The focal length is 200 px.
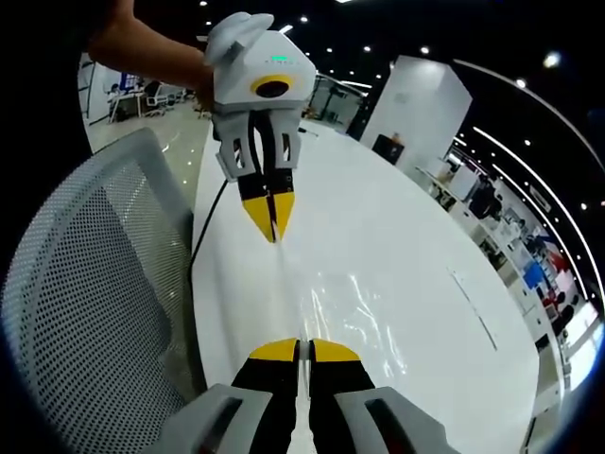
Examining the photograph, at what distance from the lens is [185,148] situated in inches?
79.63

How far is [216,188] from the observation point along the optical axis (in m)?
0.356

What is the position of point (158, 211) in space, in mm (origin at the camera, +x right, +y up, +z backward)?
(-205, 42, -230)

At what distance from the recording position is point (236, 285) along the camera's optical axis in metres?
0.230

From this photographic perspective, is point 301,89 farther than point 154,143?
No

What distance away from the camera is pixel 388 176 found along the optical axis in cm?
94.3

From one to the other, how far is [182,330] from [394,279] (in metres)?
0.346

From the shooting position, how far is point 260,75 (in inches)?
3.81

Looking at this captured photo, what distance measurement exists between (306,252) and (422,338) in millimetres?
242

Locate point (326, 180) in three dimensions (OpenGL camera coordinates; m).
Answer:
(0.071, 0.177, -0.564)

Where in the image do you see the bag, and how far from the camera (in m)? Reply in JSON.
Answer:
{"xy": [352, 312], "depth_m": 0.257}

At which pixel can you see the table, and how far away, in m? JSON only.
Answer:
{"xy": [416, 227], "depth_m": 0.568}

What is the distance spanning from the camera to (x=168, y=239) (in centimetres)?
23.6

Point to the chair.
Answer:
(85, 303)

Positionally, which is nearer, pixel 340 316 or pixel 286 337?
pixel 286 337

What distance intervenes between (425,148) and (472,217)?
100.7 centimetres

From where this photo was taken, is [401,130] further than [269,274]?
Yes

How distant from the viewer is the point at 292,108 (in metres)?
0.152

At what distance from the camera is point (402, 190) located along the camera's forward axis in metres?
0.835

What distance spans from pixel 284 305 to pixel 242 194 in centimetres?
13.8

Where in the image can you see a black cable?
[208,219]
